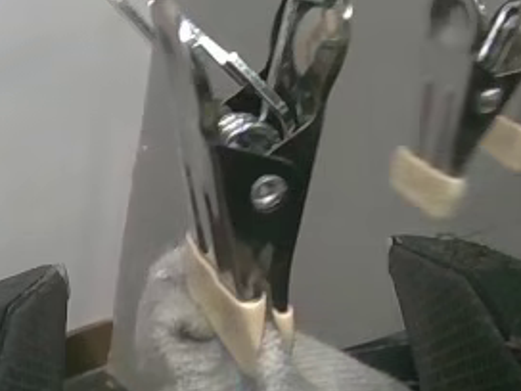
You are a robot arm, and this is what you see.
In the real scene, the surface at column 414, row 240 and the surface at column 503, row 347 are separated by 1.4 inches, point to point.
The vector from the surface at column 453, row 271 to the surface at column 413, row 290 has a length of 0.6 inches.
In camera coordinates, the surface at column 453, row 271 has a depth of 3.6 inches.
